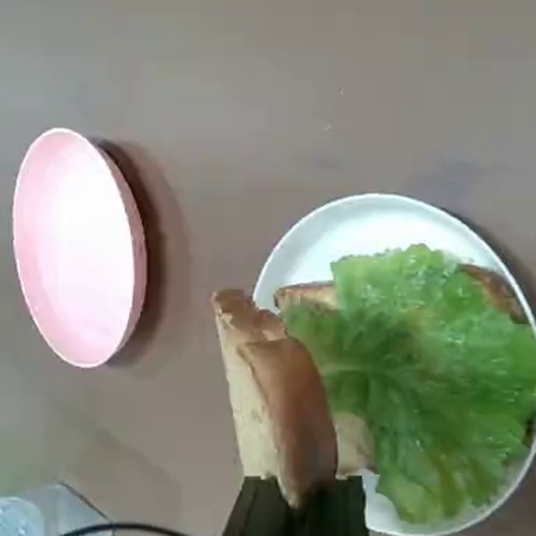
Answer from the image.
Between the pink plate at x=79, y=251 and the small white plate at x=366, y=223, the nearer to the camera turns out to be the small white plate.
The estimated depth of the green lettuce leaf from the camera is 10.0 inches.
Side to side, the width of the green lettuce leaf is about 3.5 inches.
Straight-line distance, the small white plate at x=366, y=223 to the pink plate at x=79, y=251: 12.4 inches.
